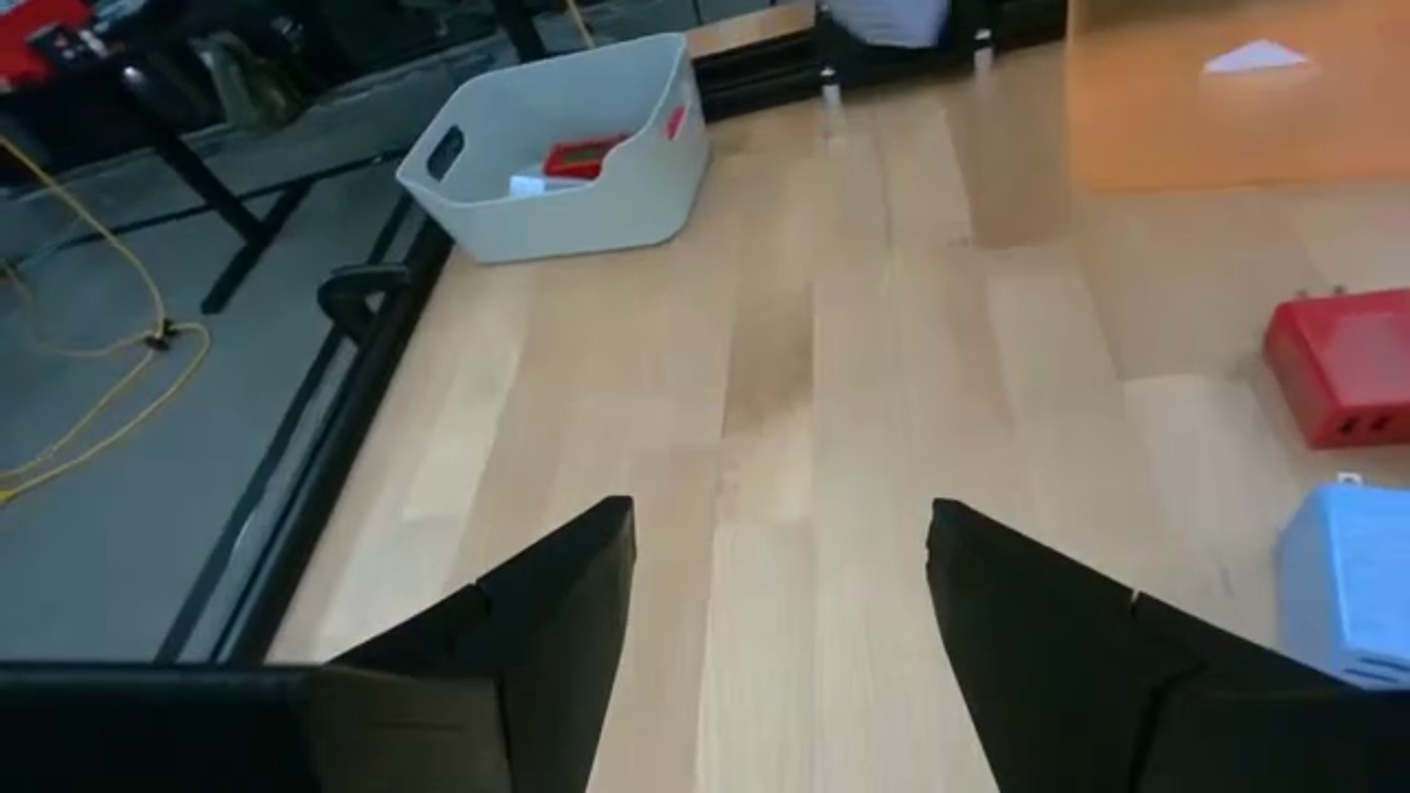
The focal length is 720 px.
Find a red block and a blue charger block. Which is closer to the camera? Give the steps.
Red block: at (1338, 338), depth ≈ 27.2 cm
Blue charger block: at (1345, 542), depth ≈ 21.3 cm
Compare the depths: 21.3 < 27.2
Closer: blue charger block
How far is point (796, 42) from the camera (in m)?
0.562
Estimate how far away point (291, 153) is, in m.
3.171
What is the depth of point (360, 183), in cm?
275.9
